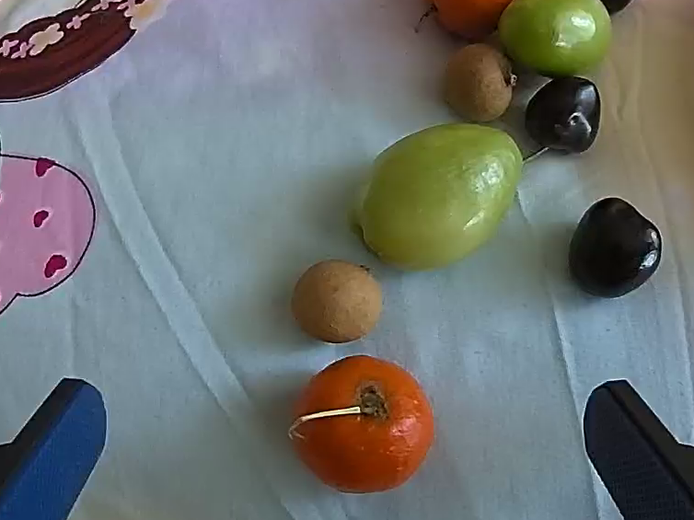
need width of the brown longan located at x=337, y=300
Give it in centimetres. It's about 2.5 centimetres across.
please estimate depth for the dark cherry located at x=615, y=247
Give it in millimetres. It's 154 millimetres away.
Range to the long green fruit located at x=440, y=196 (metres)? Roughly 0.150 metres from the viewpoint.
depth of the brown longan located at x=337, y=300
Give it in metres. Somewhere near 0.150 metres.
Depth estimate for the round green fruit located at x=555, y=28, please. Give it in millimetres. 168 millimetres.
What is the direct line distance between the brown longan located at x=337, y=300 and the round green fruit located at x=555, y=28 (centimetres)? Around 11.2 centimetres, point to point.
